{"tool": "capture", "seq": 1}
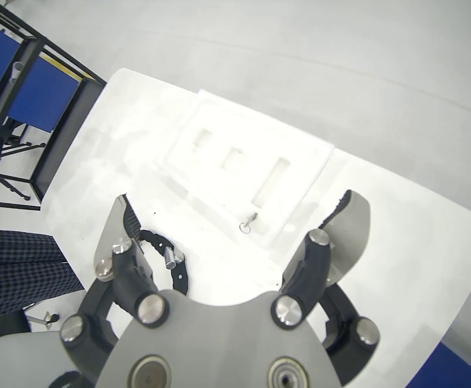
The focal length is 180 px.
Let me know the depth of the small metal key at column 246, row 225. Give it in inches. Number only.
12.6
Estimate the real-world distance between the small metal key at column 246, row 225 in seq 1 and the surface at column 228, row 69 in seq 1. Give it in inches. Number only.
48.7
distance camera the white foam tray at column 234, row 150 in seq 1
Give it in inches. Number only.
14.0
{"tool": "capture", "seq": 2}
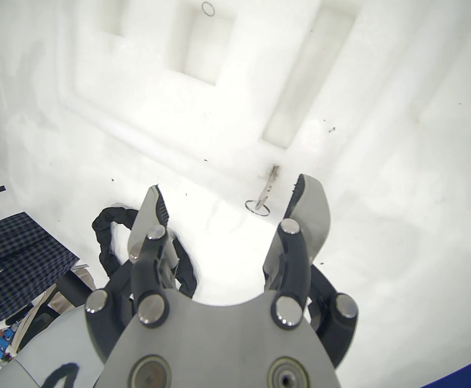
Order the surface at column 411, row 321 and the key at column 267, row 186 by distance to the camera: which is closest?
key at column 267, row 186
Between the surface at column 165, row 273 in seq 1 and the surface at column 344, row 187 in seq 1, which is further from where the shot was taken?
surface at column 165, row 273 in seq 1
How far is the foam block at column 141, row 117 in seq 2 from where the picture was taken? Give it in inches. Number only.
6.5
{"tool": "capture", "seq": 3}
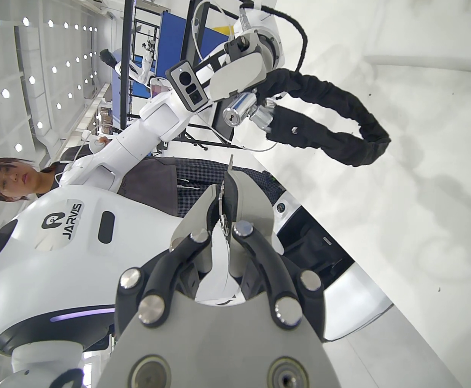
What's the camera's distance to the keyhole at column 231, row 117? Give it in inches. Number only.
6.3
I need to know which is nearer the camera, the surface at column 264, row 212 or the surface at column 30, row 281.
surface at column 264, row 212
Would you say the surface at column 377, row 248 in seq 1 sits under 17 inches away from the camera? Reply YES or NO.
YES.
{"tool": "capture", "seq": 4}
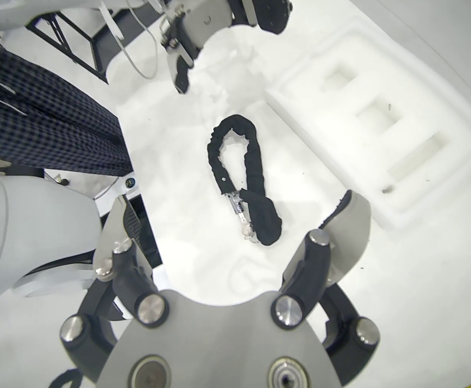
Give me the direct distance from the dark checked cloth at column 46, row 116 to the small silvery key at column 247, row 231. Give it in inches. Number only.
28.6
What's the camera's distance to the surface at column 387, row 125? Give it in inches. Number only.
10.6
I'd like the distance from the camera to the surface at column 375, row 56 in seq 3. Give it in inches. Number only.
12.6
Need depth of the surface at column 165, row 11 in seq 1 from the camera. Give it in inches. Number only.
58.5
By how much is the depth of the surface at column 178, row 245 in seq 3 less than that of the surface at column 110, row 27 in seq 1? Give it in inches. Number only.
65.9
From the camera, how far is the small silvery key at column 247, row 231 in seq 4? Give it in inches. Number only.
13.2
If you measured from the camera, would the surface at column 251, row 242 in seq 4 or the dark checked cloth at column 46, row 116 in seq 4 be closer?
surface at column 251, row 242 in seq 4
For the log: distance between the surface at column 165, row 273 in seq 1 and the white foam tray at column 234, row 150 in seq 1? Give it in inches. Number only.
11.8
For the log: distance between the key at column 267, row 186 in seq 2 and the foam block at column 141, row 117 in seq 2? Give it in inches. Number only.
5.4
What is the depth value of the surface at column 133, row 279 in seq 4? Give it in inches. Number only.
2.7
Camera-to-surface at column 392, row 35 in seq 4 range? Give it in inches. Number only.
32.6
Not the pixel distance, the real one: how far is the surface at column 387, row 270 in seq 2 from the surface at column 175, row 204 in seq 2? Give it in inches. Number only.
9.7
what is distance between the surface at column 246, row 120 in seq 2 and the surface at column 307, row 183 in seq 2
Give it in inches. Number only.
2.7
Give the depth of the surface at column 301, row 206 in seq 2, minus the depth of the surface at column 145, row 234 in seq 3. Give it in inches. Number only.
-10.8
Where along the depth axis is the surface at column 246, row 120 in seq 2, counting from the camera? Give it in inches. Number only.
5.4
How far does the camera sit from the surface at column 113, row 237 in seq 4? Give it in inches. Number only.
3.4
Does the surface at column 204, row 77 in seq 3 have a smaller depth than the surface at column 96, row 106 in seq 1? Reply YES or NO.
YES.
